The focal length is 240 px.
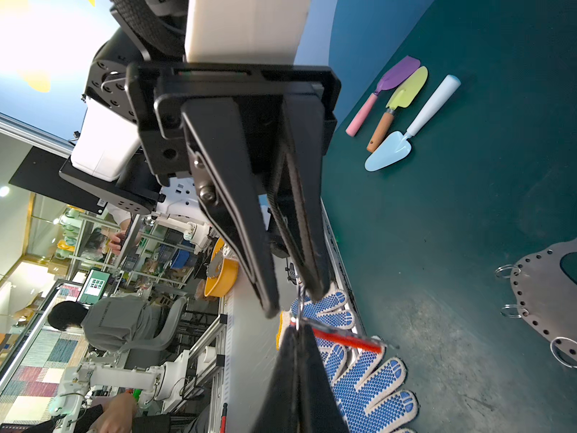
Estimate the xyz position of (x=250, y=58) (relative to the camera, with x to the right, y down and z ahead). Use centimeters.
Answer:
(-1.7, -6.5, 10.3)

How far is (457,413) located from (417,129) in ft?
1.256

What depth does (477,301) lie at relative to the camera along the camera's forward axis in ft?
0.944

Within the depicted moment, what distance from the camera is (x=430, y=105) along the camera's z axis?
15.70 inches

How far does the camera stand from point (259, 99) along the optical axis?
101 millimetres

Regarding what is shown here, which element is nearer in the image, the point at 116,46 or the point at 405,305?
the point at 116,46

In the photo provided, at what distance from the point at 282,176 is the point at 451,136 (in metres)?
0.389

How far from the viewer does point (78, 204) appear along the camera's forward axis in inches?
31.94

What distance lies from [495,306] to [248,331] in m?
0.608

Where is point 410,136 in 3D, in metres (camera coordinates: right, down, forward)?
(0.228, -0.140, 0.437)

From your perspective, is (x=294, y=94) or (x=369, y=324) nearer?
(x=294, y=94)

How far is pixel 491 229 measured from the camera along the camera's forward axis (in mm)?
295

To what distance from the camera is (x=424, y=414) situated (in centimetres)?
30.2

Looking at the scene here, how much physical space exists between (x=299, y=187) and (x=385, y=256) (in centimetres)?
36.5

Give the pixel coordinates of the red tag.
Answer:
(344,341)

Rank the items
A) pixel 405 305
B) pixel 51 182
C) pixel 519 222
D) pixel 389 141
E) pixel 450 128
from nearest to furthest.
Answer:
pixel 519 222
pixel 405 305
pixel 450 128
pixel 389 141
pixel 51 182

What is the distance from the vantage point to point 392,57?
576mm

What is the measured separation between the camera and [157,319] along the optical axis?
7.524 feet
